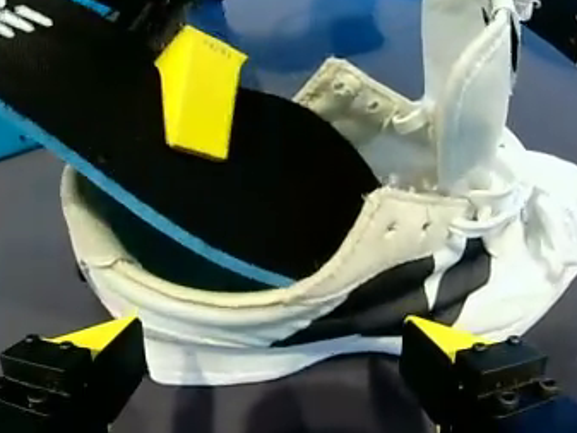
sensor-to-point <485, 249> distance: 14 cm.
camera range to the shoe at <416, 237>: 11 cm.
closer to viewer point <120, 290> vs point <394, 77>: Point <120, 290>.
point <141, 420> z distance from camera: 16 cm.
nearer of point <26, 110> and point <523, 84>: Point <26, 110>.
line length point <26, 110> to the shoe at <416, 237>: 12 cm.
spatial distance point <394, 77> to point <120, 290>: 32 cm.
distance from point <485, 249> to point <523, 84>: 30 cm.
